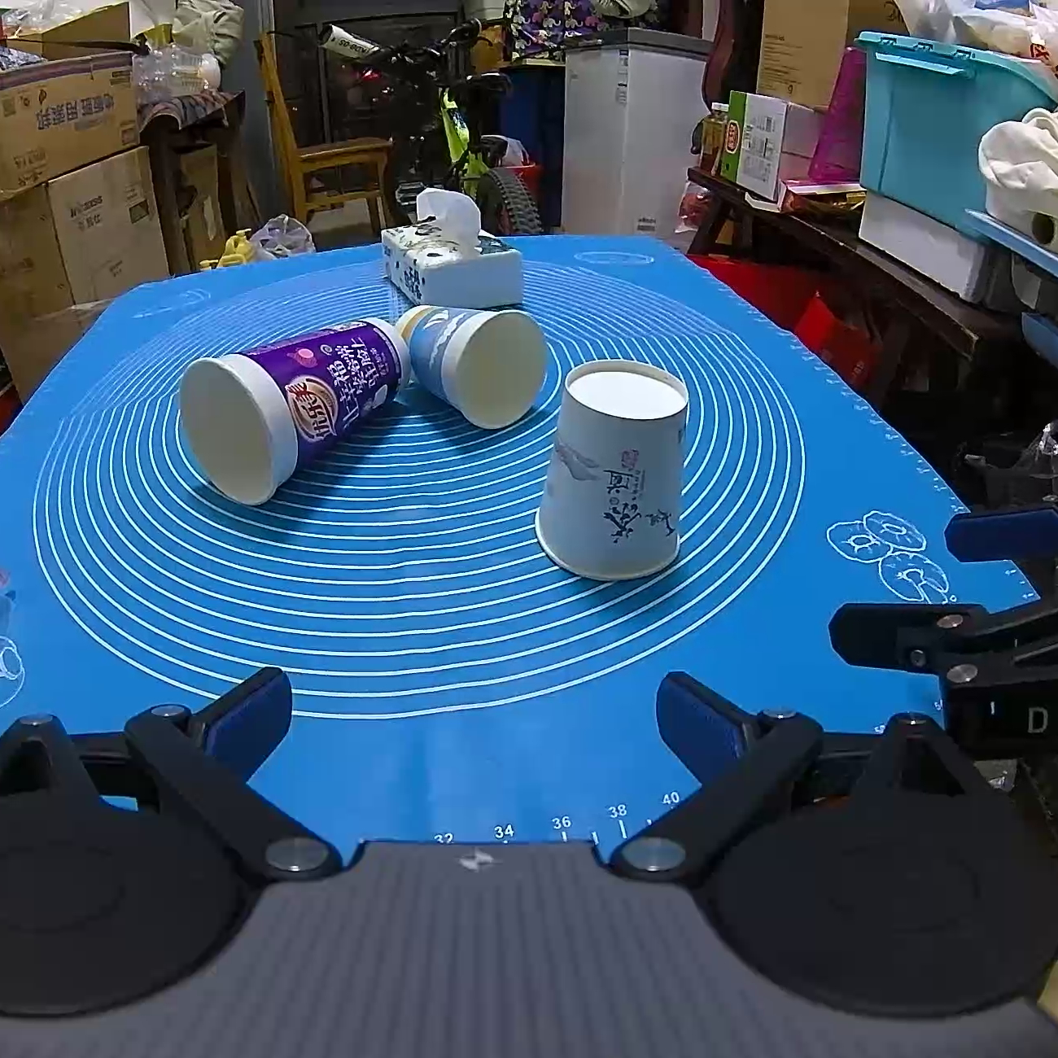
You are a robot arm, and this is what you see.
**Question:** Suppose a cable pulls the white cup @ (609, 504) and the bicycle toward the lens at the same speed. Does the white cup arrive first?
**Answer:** yes

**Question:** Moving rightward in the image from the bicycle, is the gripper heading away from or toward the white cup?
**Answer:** toward

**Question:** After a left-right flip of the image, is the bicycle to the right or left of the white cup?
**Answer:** right

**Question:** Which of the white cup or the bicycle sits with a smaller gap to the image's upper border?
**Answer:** the bicycle

